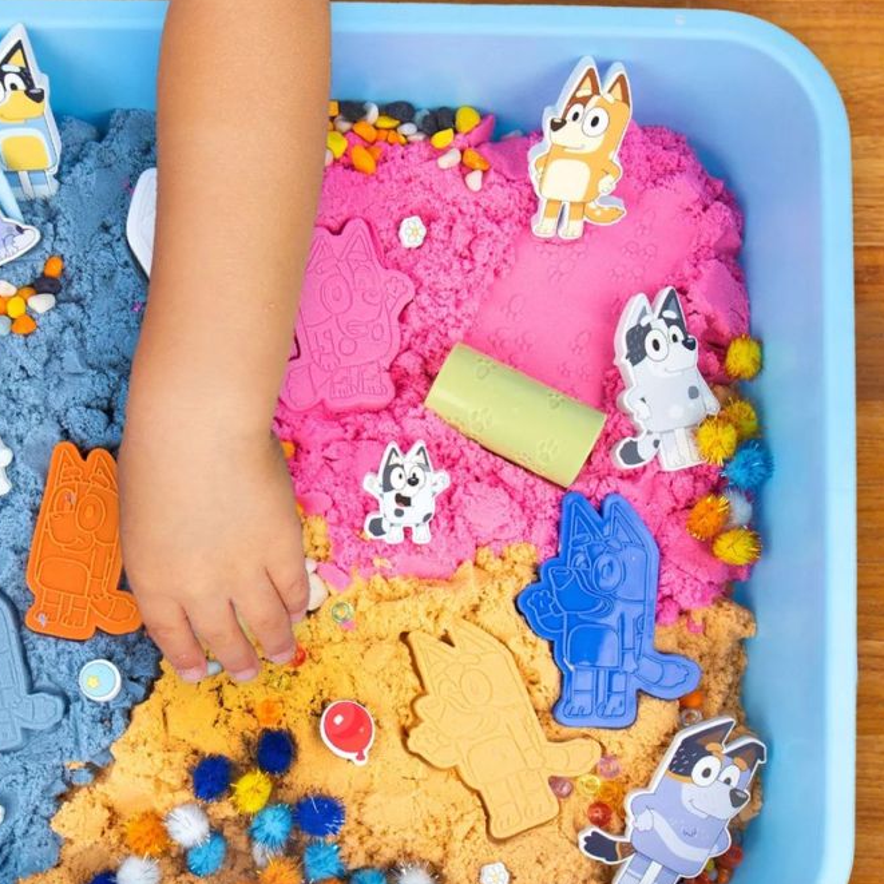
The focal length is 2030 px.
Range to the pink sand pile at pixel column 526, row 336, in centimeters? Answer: About 69.1 cm.
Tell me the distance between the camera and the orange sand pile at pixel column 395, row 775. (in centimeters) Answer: About 65.8 cm.
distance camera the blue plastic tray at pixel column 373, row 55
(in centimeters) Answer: About 66.6 cm.
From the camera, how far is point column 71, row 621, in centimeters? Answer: About 65.6 cm.
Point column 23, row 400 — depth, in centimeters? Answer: About 67.3 cm.
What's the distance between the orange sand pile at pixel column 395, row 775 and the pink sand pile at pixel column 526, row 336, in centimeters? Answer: About 15.5 cm.
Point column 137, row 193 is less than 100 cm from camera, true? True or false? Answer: True.
